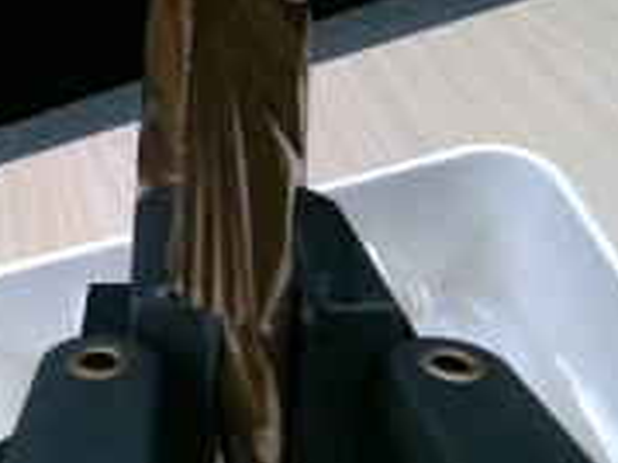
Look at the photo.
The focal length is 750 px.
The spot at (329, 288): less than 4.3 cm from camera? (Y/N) N
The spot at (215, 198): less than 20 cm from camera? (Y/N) Y
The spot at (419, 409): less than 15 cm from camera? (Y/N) Y
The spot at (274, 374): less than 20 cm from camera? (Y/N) Y
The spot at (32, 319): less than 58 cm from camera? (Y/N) Y
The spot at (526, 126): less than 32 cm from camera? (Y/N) N
